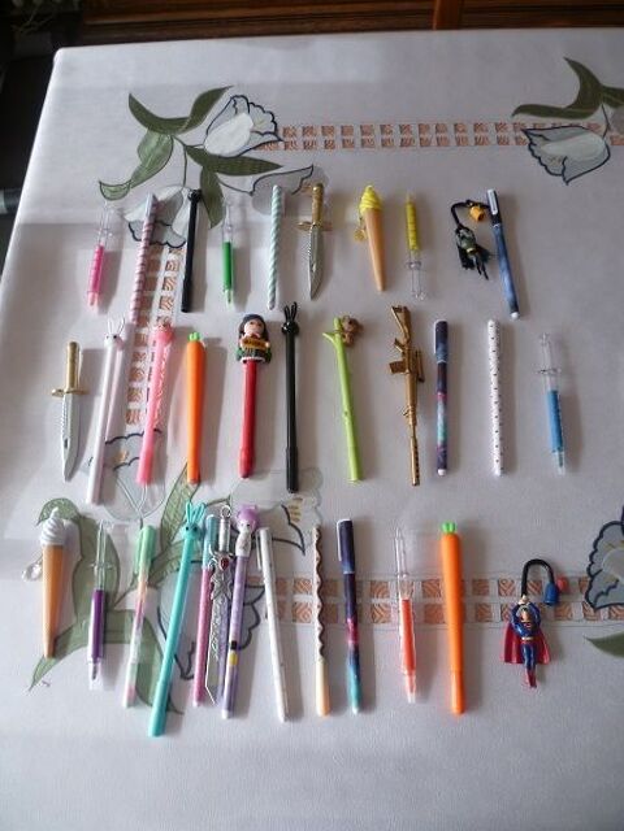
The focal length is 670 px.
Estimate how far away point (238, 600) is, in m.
0.517
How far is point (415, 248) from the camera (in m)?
0.706
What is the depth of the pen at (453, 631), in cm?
57.0
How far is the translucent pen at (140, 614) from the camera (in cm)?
53.3
